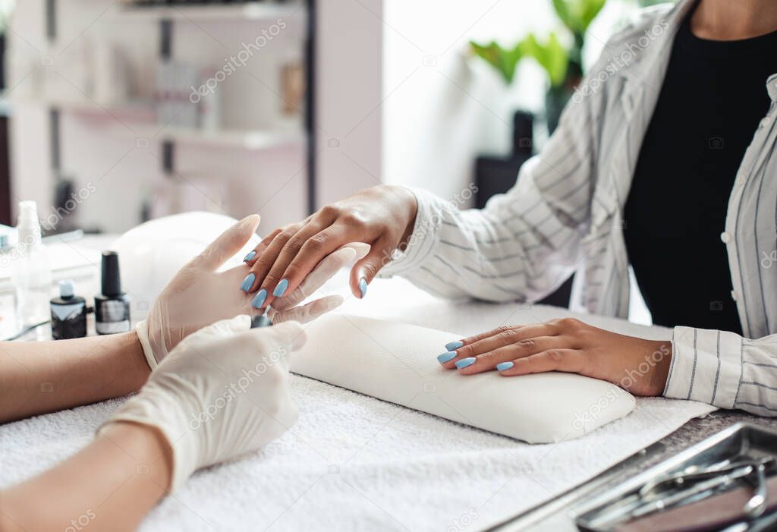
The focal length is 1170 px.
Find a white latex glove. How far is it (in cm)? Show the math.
Pixel: (222, 294)
Edges: (138, 324), (366, 250)
Apparent span = sqrt((366 - 138)^2 + (324 - 250)^2) = 240 px
Actual span ≈ 20.6 cm
Depth = focal length * actual span / apparent span = 1170 * 20.6 / 240 = 100.4 cm
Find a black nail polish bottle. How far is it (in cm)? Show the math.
Pixel: (111, 299)
Edges: (109, 251), (112, 333)
Apparent span = sqrt((112 - 109)^2 + (333 - 251)^2) = 82 px
Actual span ≈ 7.7 cm
Depth = focal length * actual span / apparent span = 1170 * 7.7 / 82 = 109.9 cm
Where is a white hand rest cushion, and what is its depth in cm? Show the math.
Pixel: (449, 391)
Edges: (306, 344), (626, 413)
Apparent span = sqrt((626 - 306)^2 + (413 - 344)^2) = 327 px
Actual span ≈ 26.3 cm
Depth = focal length * actual span / apparent span = 1170 * 26.3 / 327 = 94.1 cm
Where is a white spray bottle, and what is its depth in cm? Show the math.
Pixel: (30, 271)
Edges: (27, 201), (38, 338)
Apparent span = sqrt((38 - 27)^2 + (338 - 201)^2) = 137 px
Actual span ≈ 13.5 cm
Depth = focal length * actual span / apparent span = 1170 * 13.5 / 137 = 115.3 cm
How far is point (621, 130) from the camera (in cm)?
126.2
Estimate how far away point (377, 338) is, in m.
1.01
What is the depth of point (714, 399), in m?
0.96
